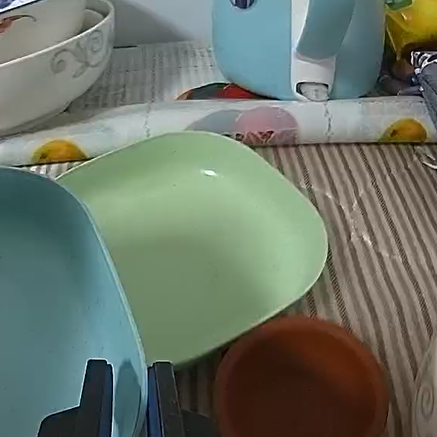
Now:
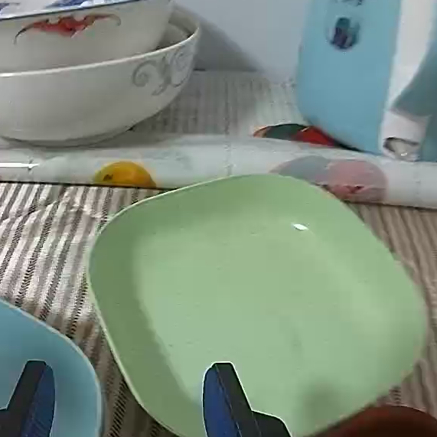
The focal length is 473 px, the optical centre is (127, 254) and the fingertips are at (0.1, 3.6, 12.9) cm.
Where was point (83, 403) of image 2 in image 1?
[38, 358]
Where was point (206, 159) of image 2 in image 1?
[127, 126]
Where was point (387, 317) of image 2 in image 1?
[296, 242]
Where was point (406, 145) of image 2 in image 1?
[315, 87]
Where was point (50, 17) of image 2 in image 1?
out of view
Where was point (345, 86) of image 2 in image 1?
[252, 41]
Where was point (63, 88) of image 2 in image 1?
out of view
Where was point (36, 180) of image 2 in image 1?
out of view
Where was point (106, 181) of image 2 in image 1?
[43, 159]
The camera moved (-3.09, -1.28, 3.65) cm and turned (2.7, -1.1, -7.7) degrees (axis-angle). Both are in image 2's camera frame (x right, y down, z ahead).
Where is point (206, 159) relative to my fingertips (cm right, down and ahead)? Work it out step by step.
Match in image 1: (127, 126)
Lens distortion: small
Without the rotation = (127, 126) rotated by (-2.7, 1.1, 7.7) degrees = (151, 151)
Shift in x = 151 - 206 = -55 px
Pixels from centre = 151 - 127 = 24 px
Depth = (focal length · move right - pixels from centre · move ahead) / shift = (473 · (-3.09) - 24 · 3.65) / (-55) = (-1461.57 - 87.6) / (-55) = -1549.17 / (-55) = 28.2 cm
Right of the camera ≈ 4.8 cm
Down from the camera ≈ -5.8 cm
Offset = (right, down, depth) - fingertips = (4.8, -5.8, 28.2) - (0.1, 3.6, 12.9) = (4.7, -9.4, 15.3) cm
Between the fingers? no
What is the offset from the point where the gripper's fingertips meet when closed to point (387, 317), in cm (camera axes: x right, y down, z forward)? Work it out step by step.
Match in image 1: (296, 242)
Lens distortion: too large to triangulate
Estimated depth ≈ 19.9 cm
Right of the camera ≈ 12.4 cm
Down from the camera ≈ 3.0 cm
Offset = (right, down, depth) - fingertips = (12.4, 3.0, 19.9) - (0.1, 3.6, 12.9) = (12.3, -0.6, 7.0) cm
Between the fingers? no
